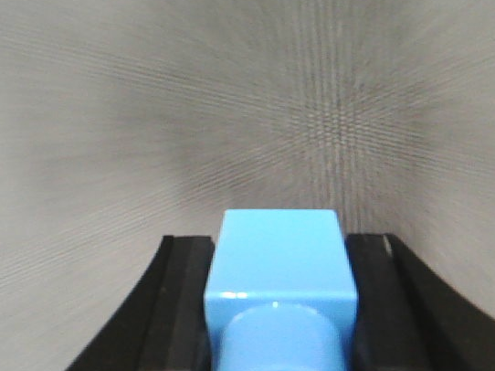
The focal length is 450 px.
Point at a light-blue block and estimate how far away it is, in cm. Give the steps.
Position in the image: (280, 293)
Endpoints: (205, 295), (356, 295)
Span in pixels = 356 - 205 = 151 px
Actual span ~ 2.8 cm
Depth = focal length * actual span / span in pixels = 450 * 2.8 / 151 = 8.3 cm
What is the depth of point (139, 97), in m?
0.14
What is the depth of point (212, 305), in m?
0.08
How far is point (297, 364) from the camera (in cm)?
7.2
